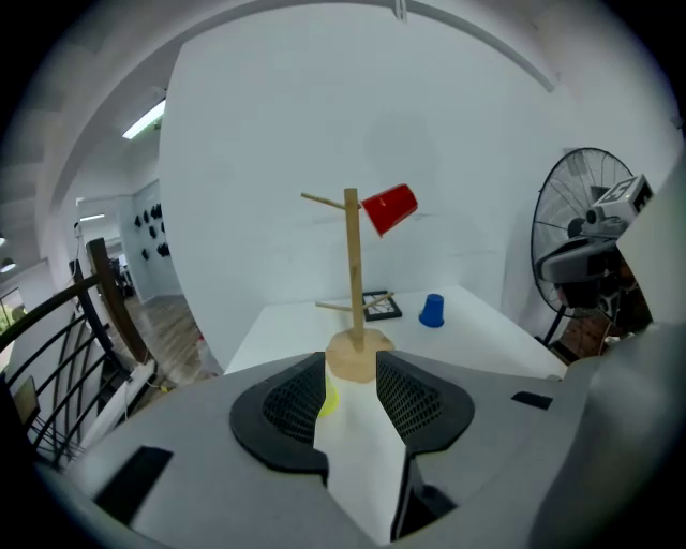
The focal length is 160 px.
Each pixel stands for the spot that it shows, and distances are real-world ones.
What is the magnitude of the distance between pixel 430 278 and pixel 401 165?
42.7 centimetres

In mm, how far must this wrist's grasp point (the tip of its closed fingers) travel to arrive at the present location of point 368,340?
292

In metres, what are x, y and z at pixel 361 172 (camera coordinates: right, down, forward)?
(0.048, -0.321, 0.457)

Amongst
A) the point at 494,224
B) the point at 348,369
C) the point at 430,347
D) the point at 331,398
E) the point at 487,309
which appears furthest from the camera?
the point at 494,224

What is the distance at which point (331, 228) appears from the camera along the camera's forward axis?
51.2 cm

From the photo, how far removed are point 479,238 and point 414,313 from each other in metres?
0.448

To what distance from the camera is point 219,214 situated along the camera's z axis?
0.457 metres

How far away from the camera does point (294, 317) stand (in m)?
0.501

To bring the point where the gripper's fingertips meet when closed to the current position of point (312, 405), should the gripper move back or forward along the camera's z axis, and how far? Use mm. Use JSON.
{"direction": "back", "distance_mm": 27}

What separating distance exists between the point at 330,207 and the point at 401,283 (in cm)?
37.5

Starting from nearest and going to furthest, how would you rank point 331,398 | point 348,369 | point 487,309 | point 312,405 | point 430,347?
point 312,405
point 331,398
point 348,369
point 430,347
point 487,309

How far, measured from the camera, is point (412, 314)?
1.558 ft

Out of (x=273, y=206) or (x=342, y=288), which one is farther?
(x=342, y=288)

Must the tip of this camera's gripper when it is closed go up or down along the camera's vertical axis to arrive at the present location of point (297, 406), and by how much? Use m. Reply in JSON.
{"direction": "down", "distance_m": 0.017}

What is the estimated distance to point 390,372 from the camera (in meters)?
0.079

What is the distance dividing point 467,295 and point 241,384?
71.1 cm

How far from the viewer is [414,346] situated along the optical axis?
1.166 ft

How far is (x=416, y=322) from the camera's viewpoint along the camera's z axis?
0.441 metres

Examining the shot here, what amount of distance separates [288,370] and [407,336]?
38.9cm

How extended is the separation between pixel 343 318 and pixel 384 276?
0.220 meters

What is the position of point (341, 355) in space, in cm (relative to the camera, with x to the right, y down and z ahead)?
(-1.1, 18.2, 34.0)

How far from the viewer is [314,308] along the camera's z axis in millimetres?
550

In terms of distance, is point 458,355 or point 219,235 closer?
point 458,355

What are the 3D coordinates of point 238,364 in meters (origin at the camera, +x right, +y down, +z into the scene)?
(-0.262, 0.219, 0.321)

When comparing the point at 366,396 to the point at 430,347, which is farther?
the point at 430,347

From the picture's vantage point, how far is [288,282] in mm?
560

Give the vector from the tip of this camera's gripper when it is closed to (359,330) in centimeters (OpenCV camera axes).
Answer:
(2.0, 6.5, 21.6)
